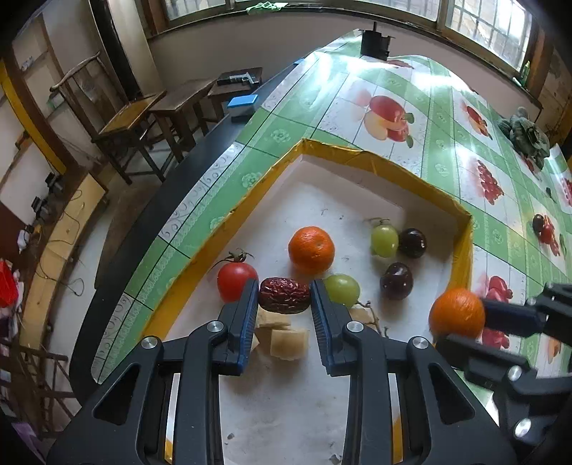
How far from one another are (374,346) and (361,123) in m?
0.258

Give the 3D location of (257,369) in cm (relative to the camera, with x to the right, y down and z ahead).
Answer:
(-2.0, 10.3, 14.3)

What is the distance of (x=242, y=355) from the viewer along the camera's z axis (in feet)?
0.227

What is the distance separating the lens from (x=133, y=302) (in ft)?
0.486

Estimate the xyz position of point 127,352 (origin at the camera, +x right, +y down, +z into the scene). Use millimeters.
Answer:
(-132, 101, 132)

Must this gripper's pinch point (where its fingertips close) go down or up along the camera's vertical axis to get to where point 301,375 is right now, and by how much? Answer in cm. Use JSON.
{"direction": "down", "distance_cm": 7.1}

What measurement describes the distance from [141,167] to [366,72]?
1.571 m

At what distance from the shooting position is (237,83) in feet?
3.028

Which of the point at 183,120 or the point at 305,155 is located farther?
the point at 183,120

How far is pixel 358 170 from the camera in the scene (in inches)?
7.75

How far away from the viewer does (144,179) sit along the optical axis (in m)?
1.271

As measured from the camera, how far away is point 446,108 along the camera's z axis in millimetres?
269

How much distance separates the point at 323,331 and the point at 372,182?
6.44 inches

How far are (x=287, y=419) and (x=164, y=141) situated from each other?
187.3 cm

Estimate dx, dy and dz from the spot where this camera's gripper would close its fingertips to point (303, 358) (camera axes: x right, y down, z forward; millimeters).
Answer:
(15, 59, 15)

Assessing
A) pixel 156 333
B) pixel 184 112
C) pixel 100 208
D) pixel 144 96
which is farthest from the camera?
pixel 100 208

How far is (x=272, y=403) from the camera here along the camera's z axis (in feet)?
0.426

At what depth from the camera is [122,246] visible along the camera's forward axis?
0.199 meters

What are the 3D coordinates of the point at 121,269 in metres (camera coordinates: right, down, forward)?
(-0.173, 0.038, 0.186)

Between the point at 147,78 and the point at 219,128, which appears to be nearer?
the point at 219,128

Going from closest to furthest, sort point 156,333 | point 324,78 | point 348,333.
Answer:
point 348,333 < point 156,333 < point 324,78

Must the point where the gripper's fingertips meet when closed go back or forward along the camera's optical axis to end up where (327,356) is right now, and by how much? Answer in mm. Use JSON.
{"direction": "back", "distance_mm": 60}

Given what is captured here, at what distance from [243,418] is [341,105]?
0.350 meters

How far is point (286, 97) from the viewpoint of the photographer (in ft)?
0.826

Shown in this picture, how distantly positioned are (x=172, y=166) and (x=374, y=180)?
4.725 ft

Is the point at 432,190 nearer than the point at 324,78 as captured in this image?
Yes

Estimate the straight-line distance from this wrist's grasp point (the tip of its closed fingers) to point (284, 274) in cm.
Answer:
4.6
